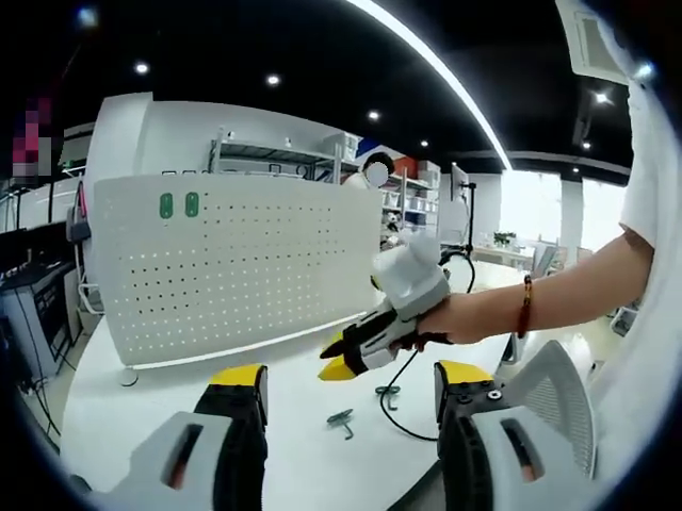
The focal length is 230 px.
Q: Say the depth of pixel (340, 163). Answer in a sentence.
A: The camera is separated from pixel (340, 163) by 2.704m.
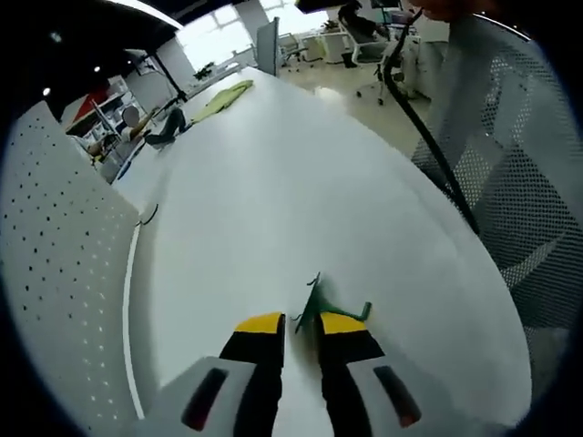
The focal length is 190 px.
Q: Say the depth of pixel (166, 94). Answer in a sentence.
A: The camera is separated from pixel (166, 94) by 3.097m.
